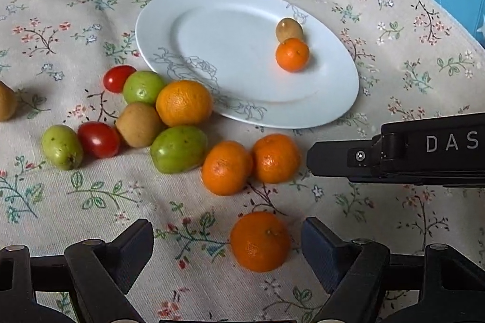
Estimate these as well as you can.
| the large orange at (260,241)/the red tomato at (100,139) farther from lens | red tomato |
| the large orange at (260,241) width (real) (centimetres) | 3.1 |
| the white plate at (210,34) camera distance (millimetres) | 317 |
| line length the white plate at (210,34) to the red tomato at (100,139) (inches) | 6.4 |
